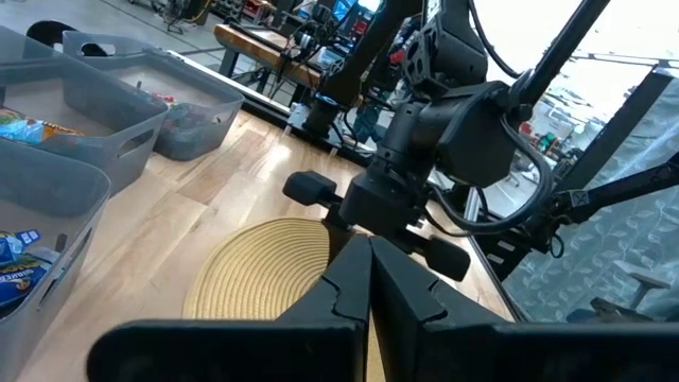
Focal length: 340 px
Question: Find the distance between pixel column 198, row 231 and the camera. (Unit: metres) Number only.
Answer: 0.351

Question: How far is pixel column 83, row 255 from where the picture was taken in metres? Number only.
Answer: 0.229

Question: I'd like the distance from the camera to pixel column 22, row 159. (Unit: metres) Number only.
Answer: 0.250

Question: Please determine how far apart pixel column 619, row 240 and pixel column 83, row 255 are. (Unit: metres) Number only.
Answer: 2.448

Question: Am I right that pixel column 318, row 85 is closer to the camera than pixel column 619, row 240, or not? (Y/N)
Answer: Y.

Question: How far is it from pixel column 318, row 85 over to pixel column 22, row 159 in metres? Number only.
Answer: 0.542

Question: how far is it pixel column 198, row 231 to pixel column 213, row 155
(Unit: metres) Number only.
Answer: 0.185

